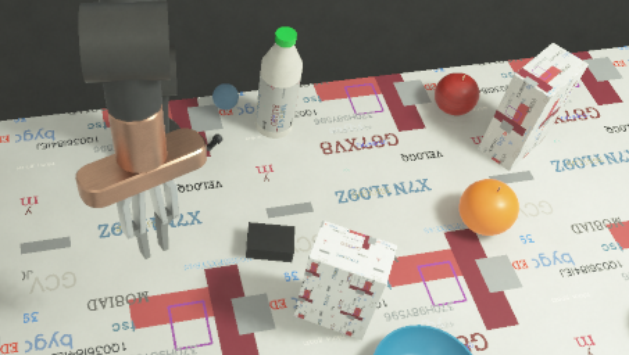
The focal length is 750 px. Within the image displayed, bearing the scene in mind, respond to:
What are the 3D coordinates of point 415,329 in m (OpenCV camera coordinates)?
(0.130, 0.199, 0.995)

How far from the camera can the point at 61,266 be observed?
3.300ft

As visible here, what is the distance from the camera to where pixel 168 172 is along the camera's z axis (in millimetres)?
754

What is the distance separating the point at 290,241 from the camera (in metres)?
1.055

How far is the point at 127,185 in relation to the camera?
2.390 ft

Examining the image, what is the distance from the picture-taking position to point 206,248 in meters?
1.057

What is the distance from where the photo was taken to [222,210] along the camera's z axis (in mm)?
1102

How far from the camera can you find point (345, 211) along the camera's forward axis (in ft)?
3.711

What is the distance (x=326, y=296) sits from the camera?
94.7 cm

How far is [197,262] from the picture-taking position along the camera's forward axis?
3.416 ft
